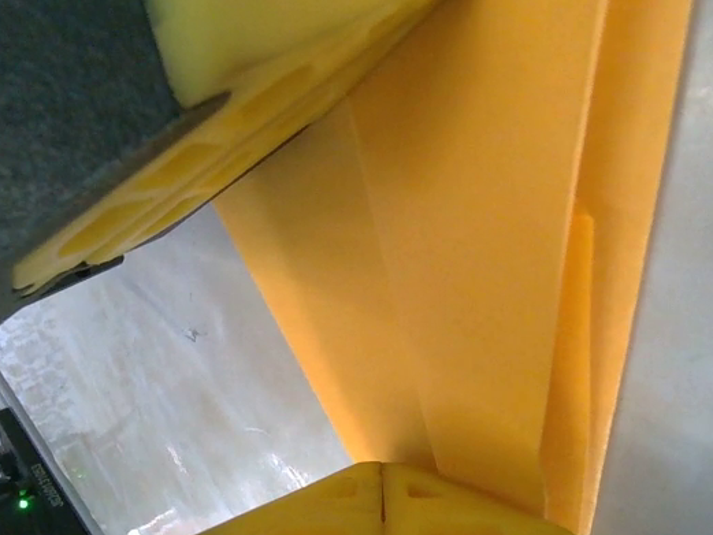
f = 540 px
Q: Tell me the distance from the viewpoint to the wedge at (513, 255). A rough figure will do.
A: 65 millimeters
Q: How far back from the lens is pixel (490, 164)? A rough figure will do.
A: 64 millimeters
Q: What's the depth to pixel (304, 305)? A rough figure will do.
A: 100 millimeters
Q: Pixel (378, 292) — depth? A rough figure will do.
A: 84 millimeters
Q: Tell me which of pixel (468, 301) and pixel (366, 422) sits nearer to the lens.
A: pixel (468, 301)
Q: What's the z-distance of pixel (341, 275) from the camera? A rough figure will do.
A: 89 millimeters
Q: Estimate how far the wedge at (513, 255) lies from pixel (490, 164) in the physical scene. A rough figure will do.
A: 11 millimeters
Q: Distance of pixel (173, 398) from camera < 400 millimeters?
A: yep
